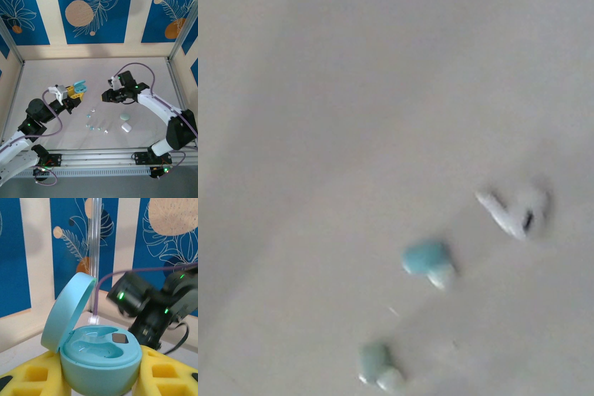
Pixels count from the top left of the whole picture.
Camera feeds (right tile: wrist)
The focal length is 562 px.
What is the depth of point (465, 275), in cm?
26.0
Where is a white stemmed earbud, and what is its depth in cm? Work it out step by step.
Position in the image: (510, 210)
Opposite edges: (493, 218), (549, 207)
Size in the image = √((549 - 493)² + (218 - 207)²) = 57 px
True size ≈ 2.4 cm
Depth = focal length · true size / size in the image = 562 · 2.4 / 57 = 23.7 cm
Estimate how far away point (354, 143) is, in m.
0.304
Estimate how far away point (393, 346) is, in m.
0.289
